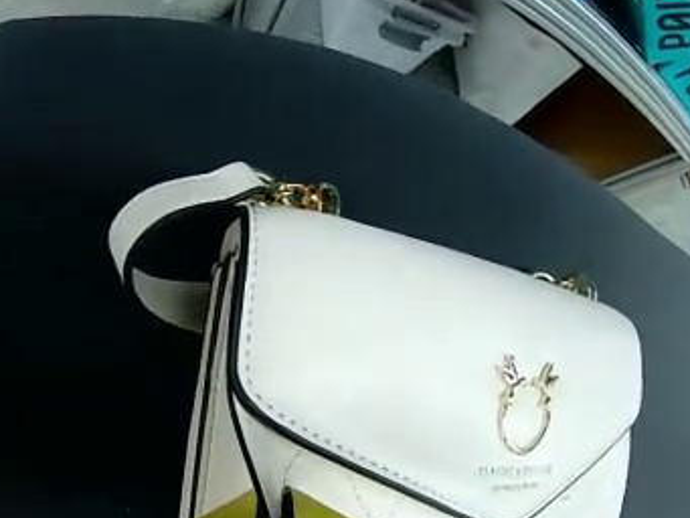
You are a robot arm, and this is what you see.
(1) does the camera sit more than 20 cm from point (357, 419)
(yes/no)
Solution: No
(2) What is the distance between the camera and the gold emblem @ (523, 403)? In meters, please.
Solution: Looking through the camera, the gold emblem @ (523, 403) is about 0.145 m away.
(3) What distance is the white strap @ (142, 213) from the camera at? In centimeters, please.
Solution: From where the picture was taken, the white strap @ (142, 213) is about 13.9 cm away.
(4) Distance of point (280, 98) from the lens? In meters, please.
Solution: In this image, the depth of point (280, 98) is roughly 0.187 m.
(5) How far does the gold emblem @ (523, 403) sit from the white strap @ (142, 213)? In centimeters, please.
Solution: A string stretched from the white strap @ (142, 213) to the gold emblem @ (523, 403) would measure 15.5 cm.
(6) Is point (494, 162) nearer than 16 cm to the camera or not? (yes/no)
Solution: No
